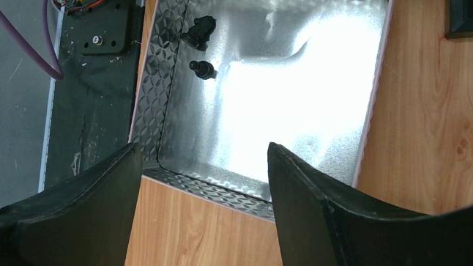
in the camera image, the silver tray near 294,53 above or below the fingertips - above
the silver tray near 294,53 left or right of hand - right
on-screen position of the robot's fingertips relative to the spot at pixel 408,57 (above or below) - below
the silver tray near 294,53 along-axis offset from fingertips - 11.6 cm
